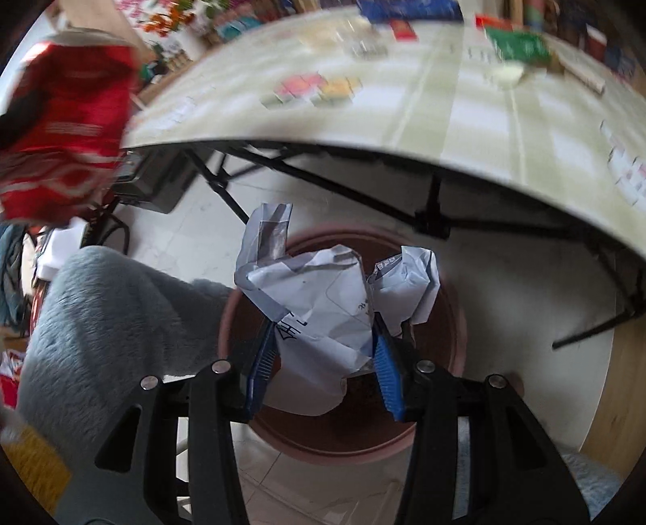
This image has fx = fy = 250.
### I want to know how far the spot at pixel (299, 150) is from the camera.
13.5 cm

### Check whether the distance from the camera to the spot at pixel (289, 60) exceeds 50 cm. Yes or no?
no

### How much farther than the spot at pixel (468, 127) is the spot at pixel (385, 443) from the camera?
7.7 cm

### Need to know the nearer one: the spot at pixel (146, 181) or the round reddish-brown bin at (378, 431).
the round reddish-brown bin at (378, 431)

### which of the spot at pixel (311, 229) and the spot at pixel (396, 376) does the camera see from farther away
the spot at pixel (311, 229)

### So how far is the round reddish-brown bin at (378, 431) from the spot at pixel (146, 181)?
111.3 cm

